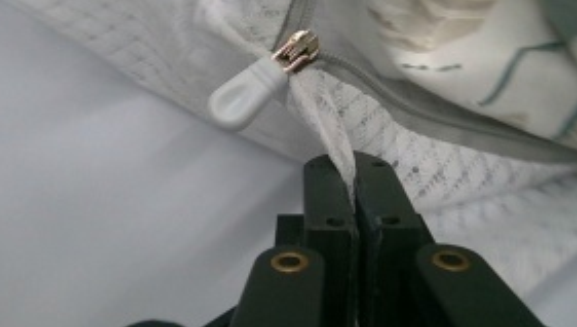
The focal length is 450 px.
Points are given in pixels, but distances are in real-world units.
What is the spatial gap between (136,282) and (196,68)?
2.38 inches

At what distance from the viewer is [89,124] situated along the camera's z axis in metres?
0.140

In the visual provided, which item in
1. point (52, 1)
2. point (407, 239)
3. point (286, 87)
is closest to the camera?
point (407, 239)

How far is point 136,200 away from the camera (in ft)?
0.415

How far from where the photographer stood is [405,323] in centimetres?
7.8

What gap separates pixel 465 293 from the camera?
0.206ft

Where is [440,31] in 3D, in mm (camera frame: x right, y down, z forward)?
(45, -39, 131)

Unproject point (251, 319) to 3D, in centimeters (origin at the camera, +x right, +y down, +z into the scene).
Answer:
(-0.5, 2.1, 5.9)

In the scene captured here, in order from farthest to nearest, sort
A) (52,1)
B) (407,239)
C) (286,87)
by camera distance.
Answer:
(52,1)
(286,87)
(407,239)

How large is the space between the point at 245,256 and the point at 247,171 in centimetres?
2.2

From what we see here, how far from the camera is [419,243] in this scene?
0.077 meters

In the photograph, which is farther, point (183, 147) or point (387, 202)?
point (183, 147)

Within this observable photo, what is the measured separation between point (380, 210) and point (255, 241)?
47 mm

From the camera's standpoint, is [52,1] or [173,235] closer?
[173,235]

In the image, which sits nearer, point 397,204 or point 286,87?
point 397,204

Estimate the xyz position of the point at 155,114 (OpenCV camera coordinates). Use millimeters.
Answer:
(-40, -15, 135)

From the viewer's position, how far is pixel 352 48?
0.141 meters

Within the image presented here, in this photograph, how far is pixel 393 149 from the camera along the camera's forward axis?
0.120m

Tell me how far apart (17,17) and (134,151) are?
0.080m

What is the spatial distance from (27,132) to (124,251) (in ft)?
0.177

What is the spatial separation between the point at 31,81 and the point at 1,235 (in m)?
0.055

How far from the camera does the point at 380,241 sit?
7.6 centimetres

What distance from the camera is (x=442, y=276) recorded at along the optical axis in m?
0.067
